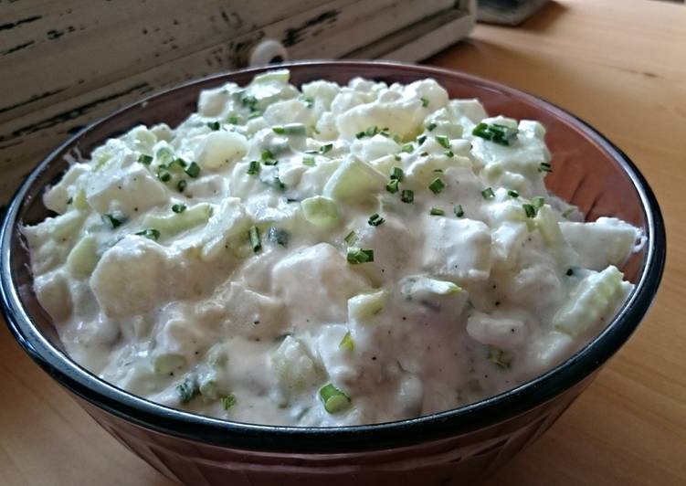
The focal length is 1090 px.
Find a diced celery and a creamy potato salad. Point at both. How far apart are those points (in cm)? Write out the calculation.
Diced celery: at (589, 301), depth ≈ 31.6 cm
Creamy potato salad: at (325, 258), depth ≈ 31.2 cm
Offset in the image plane ≈ 7.7 cm
Depth offset = 31.6 - 31.2 = 0.4 cm
Distance = sqrt(offset in the image plane^2 + depth offset^2) = sqrt(7.7^2 + 0.4^2) = 7.7 cm
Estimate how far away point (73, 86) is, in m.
0.436
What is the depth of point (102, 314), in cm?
33.1
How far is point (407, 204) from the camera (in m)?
0.333
